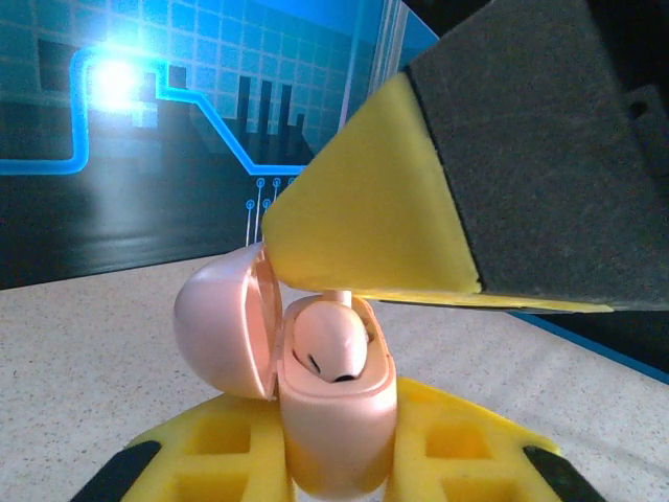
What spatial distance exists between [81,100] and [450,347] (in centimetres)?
55.9

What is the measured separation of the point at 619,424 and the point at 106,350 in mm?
555

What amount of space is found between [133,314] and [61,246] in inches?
5.76

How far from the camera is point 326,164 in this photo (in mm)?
67

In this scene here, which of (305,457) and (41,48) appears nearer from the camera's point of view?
(305,457)

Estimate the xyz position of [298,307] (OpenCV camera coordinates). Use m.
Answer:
(-0.007, 0.012, 0.082)

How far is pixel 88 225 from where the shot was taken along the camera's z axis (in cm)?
54.4

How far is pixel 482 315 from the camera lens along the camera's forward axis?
65.0 cm

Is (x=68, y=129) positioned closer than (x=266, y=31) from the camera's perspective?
Yes

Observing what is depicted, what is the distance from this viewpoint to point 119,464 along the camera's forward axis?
2.22 inches

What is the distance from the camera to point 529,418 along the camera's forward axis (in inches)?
16.75

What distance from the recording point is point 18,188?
47.5 centimetres

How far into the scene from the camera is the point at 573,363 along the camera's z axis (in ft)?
1.802

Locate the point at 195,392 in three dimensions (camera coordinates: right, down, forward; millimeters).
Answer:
(-131, 134, 383)

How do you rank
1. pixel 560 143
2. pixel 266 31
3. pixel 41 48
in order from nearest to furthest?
pixel 560 143 → pixel 41 48 → pixel 266 31

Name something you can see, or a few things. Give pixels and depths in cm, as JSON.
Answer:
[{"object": "single open pink charging case", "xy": [337, 413], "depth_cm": 6.0}]

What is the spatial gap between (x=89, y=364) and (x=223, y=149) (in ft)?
1.251

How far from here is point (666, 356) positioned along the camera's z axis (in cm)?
58.0
